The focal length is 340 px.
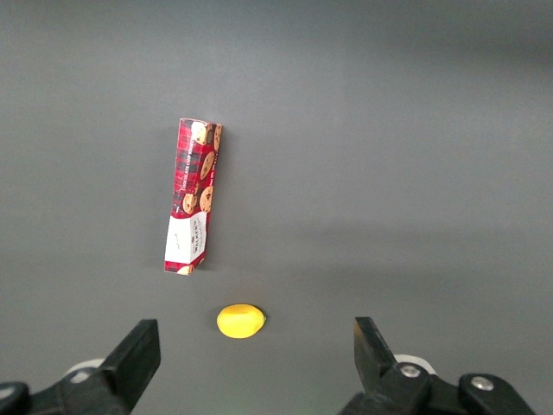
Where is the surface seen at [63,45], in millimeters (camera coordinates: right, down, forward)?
(-329, -254, 509)

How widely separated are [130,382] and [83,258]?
21.64 inches

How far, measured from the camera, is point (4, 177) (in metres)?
0.52

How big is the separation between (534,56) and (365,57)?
266 mm

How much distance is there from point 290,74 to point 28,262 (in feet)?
1.80

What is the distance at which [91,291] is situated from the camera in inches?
23.39

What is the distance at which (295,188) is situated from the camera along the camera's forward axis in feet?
1.84

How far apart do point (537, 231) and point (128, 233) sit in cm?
71.2

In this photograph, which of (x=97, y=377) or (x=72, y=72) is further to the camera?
(x=72, y=72)

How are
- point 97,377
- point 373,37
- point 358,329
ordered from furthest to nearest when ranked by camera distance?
point 373,37, point 358,329, point 97,377

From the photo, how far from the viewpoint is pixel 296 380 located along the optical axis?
2.114 feet

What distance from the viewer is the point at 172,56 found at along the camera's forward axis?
0.51 meters

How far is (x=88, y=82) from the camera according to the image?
0.52 m

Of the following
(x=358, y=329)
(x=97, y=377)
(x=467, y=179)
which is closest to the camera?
(x=97, y=377)

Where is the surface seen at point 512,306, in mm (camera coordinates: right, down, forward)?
(432, 174, 614)

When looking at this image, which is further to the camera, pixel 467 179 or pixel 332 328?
pixel 332 328

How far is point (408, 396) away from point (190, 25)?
559 mm

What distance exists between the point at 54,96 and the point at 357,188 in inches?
19.92

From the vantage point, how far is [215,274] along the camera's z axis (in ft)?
1.95

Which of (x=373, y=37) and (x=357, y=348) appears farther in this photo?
(x=373, y=37)

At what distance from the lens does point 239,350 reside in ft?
2.05

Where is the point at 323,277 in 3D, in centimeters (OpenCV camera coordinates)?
(8.0, 11.6, 59.7)

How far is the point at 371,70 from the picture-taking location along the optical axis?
20.55 inches
